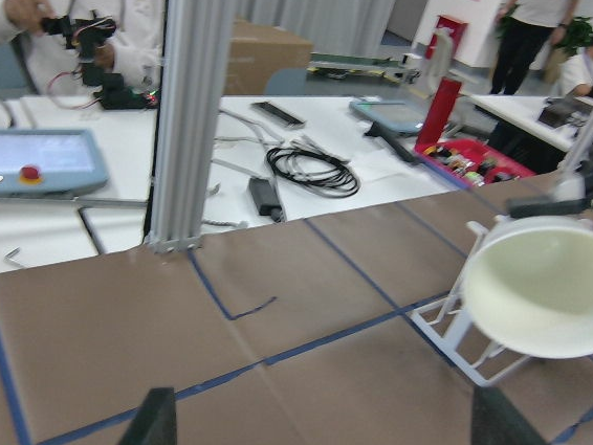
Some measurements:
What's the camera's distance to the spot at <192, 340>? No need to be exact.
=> Around 0.51 m.
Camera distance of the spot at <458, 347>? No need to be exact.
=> About 0.61 m.
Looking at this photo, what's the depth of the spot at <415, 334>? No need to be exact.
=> Estimated at 0.60 m.
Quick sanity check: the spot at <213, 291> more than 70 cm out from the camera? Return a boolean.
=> False
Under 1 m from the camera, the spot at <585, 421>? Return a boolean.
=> True
